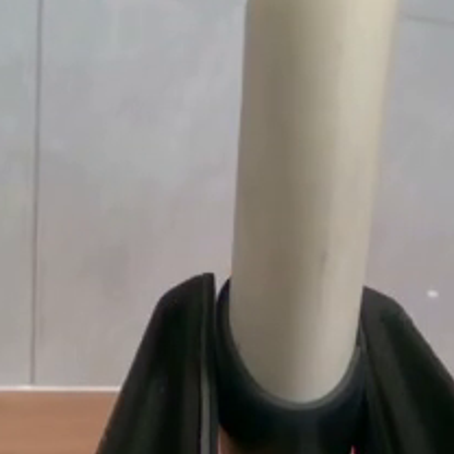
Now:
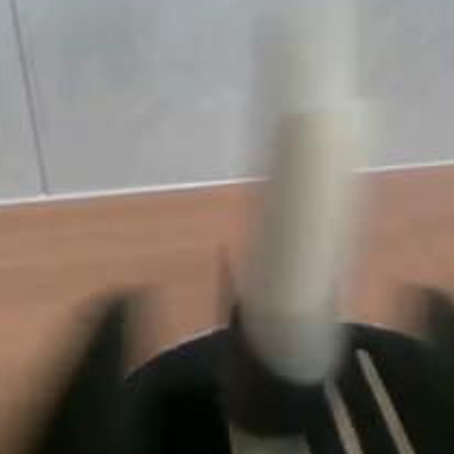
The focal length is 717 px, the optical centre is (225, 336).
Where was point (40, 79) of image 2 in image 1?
[45, 291]
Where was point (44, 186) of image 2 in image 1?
[32, 377]
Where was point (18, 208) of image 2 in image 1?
[8, 393]
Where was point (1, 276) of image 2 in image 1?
out of view
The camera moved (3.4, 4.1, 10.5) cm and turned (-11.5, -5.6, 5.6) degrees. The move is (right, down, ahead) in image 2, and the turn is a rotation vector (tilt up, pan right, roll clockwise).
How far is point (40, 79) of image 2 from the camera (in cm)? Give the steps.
Same point in image 1: (45, 291)
Lens distortion: small
Without the rotation = (45, 291) rotated by (11.5, 5.6, -5.6) degrees = (103, 160)
Parallax in y = 160 - 79 = 81 px
Pixels from centre = 160 - 336 = -176 px
Depth = (focal length · move down - pixels from centre · move ahead) / parallax = (717 · 4.1 - (-176) · 10.5) / 81 = (2939.7 - (-1848)) / 81 = 4787.7 / 81 = 59.1 cm
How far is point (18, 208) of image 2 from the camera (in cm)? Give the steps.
Same point in image 1: (8, 393)
Lens distortion: small
Without the rotation = (8, 393) rotated by (11.5, 5.6, -5.6) degrees = (82, 266)
Parallax in x = 82 - 18 = 64 px
Pixels from centre = 82 - 225 = -143 px
Depth = (focal length · move right - pixels from centre · move ahead) / parallax = (717 · 3.4 - (-143) · 10.5) / 64 = (2437.8 - (-1501.5)) / 64 = 3939.3 / 64 = 61.6 cm
